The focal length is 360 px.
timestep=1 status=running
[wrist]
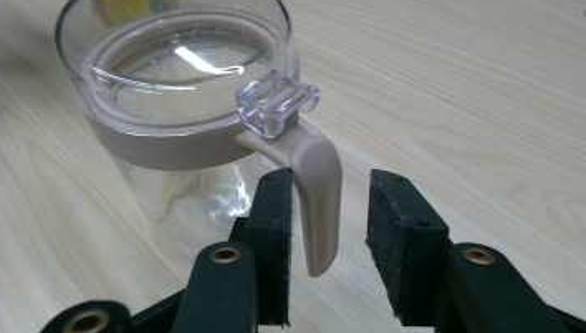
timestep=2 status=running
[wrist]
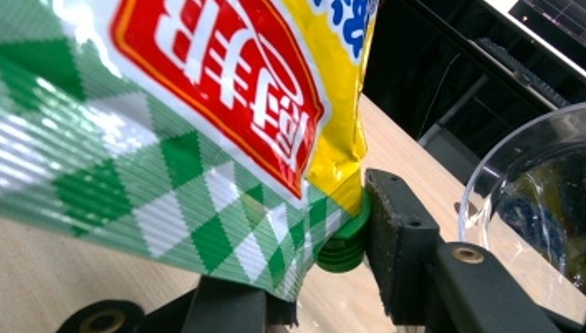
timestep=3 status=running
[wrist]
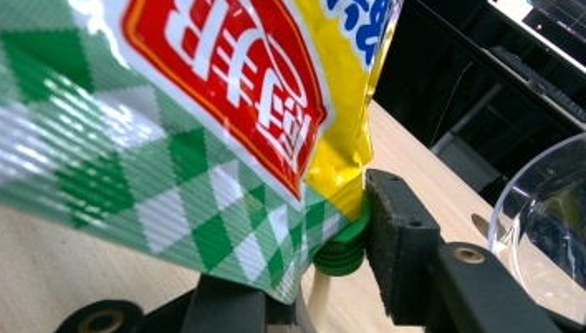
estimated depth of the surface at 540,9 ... 138.3 cm
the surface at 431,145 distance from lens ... 186.6 cm
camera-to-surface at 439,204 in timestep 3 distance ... 42.0 cm
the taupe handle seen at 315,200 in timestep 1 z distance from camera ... 9.8 cm
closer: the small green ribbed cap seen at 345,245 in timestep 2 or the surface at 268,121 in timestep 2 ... the surface at 268,121 in timestep 2
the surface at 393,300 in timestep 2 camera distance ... 8.2 cm
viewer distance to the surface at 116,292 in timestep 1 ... 17.3 cm
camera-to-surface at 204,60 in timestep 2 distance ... 6.9 cm
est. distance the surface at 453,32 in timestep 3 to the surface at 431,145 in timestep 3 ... 83.7 cm
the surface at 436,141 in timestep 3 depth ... 184.3 cm
